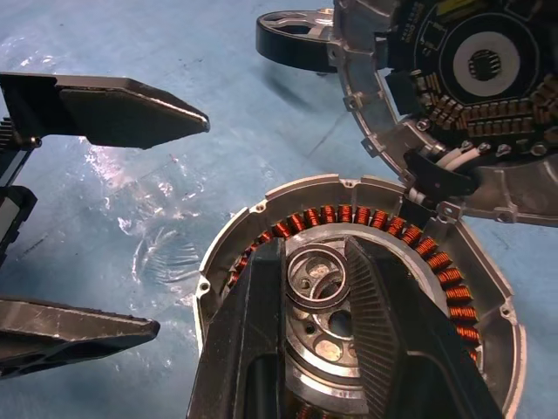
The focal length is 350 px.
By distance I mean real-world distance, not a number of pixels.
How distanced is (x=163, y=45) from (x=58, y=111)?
0.162 m

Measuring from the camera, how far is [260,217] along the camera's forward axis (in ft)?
0.420

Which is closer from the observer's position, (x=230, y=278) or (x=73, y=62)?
(x=230, y=278)

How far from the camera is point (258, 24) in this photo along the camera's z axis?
0.200 m

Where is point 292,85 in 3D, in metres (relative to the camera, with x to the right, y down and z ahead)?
(0.011, -0.081, 0.222)

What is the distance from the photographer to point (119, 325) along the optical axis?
8.9cm

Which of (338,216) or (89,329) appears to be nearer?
(89,329)

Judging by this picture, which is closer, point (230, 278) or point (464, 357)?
point (464, 357)

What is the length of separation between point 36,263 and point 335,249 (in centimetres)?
14.2

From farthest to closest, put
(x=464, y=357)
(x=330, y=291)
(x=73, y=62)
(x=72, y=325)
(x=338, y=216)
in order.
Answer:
(x=73, y=62) → (x=338, y=216) → (x=330, y=291) → (x=72, y=325) → (x=464, y=357)

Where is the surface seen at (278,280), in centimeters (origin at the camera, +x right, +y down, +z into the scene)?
(0.1, 1.5, 7.6)

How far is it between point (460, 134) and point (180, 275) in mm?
121

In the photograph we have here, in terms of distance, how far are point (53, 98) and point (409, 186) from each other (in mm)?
133

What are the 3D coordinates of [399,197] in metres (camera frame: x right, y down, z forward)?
(0.046, -0.005, 0.129)

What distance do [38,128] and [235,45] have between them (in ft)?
0.540

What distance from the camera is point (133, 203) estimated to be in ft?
0.584

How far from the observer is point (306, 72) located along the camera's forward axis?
22.9cm

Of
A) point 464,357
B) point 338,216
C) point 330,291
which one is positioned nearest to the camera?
point 464,357

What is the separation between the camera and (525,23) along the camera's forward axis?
76 mm

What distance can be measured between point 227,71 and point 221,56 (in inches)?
0.78

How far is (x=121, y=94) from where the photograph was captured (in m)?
0.122

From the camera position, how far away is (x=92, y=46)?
273 mm

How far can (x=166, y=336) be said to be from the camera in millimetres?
138
